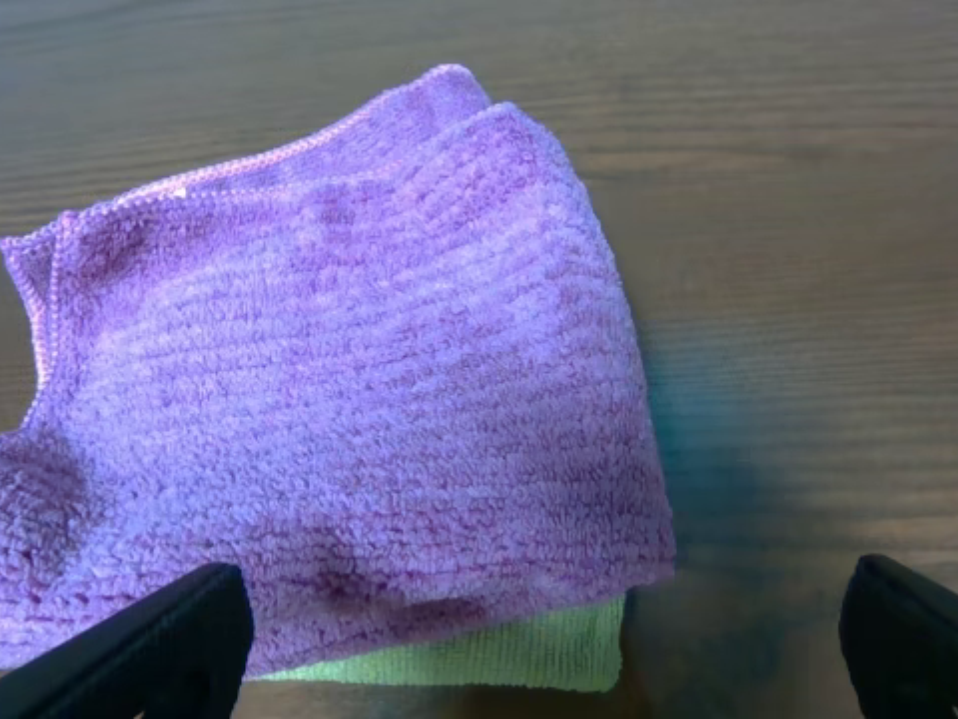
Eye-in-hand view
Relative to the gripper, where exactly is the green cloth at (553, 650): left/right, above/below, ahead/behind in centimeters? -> 1 to the right, 6 down and 4 forward
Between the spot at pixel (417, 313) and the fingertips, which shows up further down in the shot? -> the fingertips
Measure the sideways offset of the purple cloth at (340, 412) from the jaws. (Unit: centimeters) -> 5 to the left
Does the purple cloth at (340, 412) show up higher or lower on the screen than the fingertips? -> higher
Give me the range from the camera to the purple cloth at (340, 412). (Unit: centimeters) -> 16
